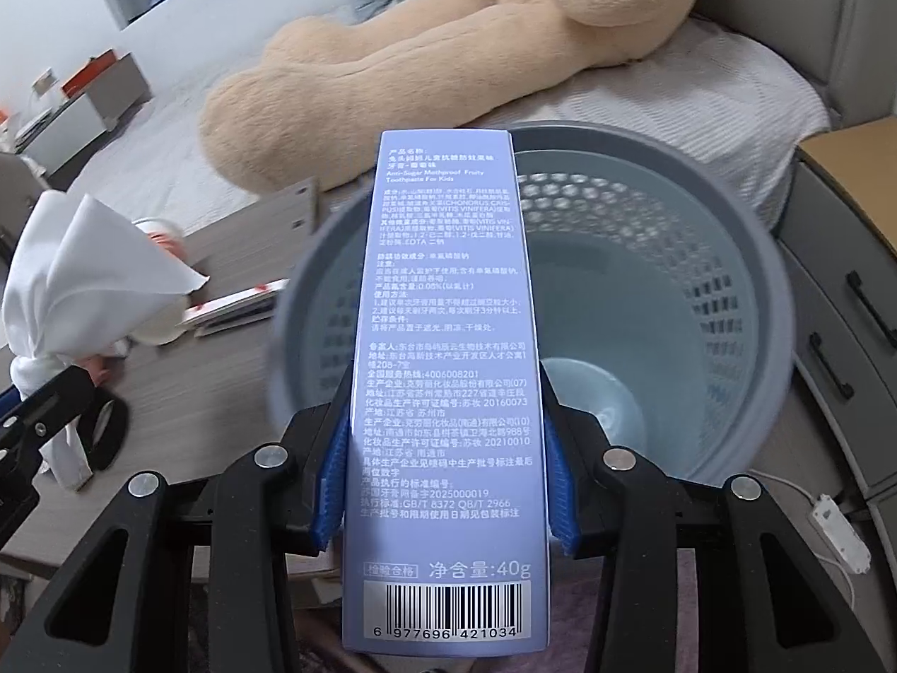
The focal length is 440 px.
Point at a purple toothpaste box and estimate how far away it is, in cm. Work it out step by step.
Position in the image: (449, 380)
Opposite edges: (351, 393), (541, 393)
Apparent size = 541 - 351 = 190 px
Actual size ~ 4.3 cm
Distance = focal length * actual size / apparent size = 440 * 4.3 / 190 = 10.0 cm
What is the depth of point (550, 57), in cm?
49.5
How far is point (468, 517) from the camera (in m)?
0.080
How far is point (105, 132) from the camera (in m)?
1.226
